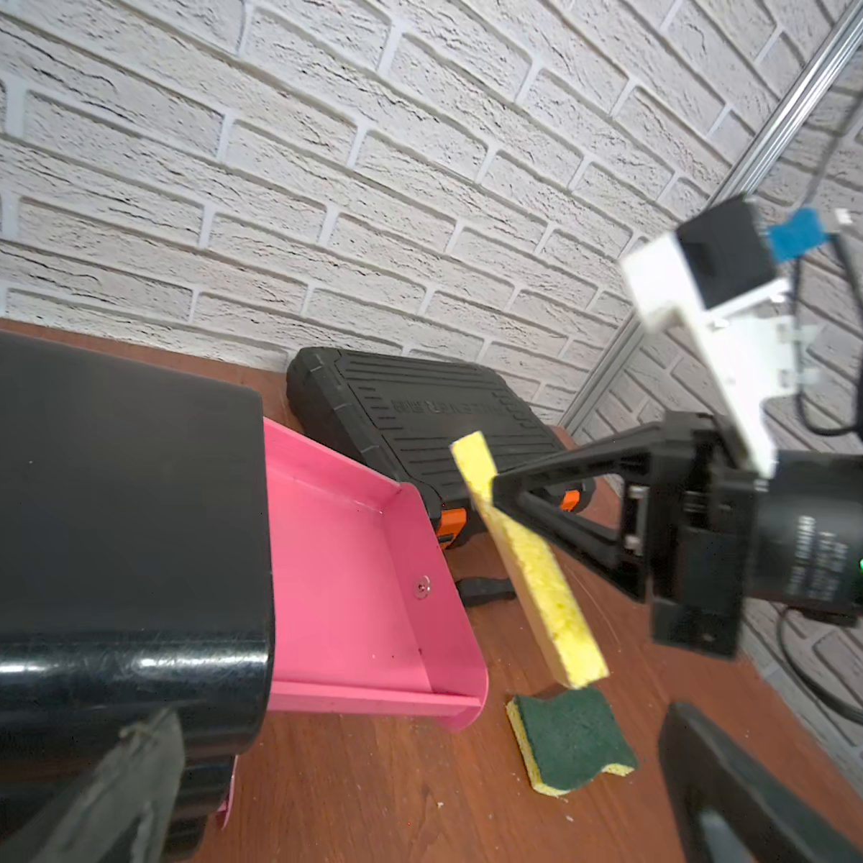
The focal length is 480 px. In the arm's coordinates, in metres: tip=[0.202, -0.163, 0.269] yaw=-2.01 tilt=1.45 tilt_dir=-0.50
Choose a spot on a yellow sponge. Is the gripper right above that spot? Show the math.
Yellow sponge: at (531, 576)
Where the gripper would land: below the image
Gap right in the image ~ 0.087 m
Gap up in the image ~ 0.114 m
Image right, in the arm's axes = (cos(yaw), sin(yaw)) = (cos(-2.01), sin(-2.01)) = (-0.425, -0.905)
Image up, in the arm's axes = (-sin(yaw), cos(yaw)) = (0.905, -0.425)
Move = gap right * image right + gap up * image up = 0.087 * (-0.425, -0.905) + 0.114 * (0.905, -0.425) = (0.066, -0.127) m
Goal = tip + move = (0.202, -0.163) + (0.066, -0.127) = (0.268, -0.290) m
Length of the move = sqrt(0.066**2 + (-0.127)**2) = 0.143 m
Lined up (within 0.02 m)? 0.143 >= 0.02, so no
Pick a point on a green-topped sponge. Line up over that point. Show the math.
Green-topped sponge: at (572, 736)
Where the gripper would land: below the image
Gap right in the image ~ 0.252 m
Gap up in the image ~ 0.155 m
Image right, in the arm's axes = (cos(yaw), sin(yaw)) = (cos(-2.01), sin(-2.01)) = (-0.425, -0.905)
Image up, in the arm's axes = (-sin(yaw), cos(yaw)) = (0.905, -0.425)
Move = gap right * image right + gap up * image up = 0.252 * (-0.425, -0.905) + 0.155 * (0.905, -0.425) = (0.033, -0.294) m
Goal = tip + move = (0.202, -0.163) + (0.033, -0.294) = (0.235, -0.457) m
Length of the move = sqrt(0.033**2 + (-0.294)**2) = 0.296 m
Lined up before the move (within 0.02 m)? 0.296 >= 0.02, so no
